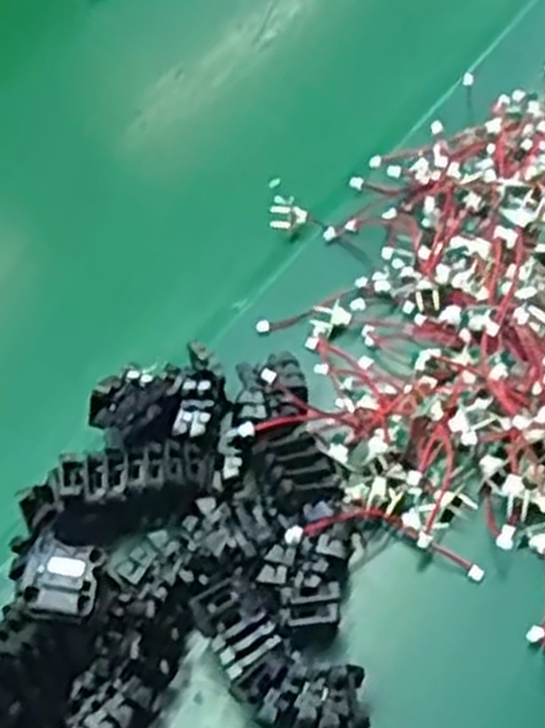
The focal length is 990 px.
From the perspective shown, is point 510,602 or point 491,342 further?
point 491,342

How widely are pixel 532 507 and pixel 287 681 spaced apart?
111mm

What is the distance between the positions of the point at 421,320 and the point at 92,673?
19.7 cm

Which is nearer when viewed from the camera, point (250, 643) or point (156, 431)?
point (250, 643)

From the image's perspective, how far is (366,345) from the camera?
15.96 inches

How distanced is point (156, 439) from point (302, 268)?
0.402ft

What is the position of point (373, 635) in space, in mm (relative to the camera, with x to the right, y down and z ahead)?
(35, 95, 339)

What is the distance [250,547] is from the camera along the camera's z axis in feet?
1.083

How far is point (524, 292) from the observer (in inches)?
14.84

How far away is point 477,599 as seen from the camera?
0.342 m

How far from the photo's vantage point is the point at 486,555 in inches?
13.81

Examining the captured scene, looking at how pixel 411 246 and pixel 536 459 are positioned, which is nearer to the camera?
pixel 536 459

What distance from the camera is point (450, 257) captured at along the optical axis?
411 mm

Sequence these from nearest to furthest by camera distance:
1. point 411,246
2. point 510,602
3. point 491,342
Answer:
point 510,602 → point 491,342 → point 411,246

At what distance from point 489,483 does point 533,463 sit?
0.018 meters

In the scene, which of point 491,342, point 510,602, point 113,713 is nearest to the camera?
point 113,713

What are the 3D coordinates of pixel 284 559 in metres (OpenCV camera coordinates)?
(0.004, 0.066, 0.328)

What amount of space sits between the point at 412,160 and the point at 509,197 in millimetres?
61

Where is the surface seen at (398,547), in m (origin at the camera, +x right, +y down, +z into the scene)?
(0.047, 0.068, 0.360)

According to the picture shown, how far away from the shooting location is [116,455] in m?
0.348

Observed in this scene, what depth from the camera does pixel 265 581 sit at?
1.070ft

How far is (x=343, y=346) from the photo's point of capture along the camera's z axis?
0.410 metres

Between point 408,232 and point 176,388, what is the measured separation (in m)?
0.129
